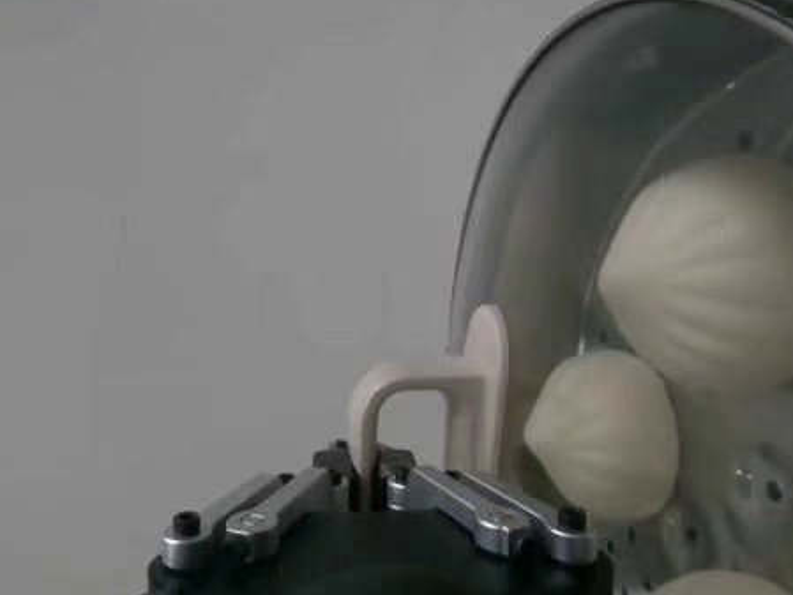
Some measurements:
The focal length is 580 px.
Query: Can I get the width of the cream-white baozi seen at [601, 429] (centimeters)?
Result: about 6.5 centimeters
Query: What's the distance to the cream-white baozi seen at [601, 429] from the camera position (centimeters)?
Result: about 24.3 centimeters
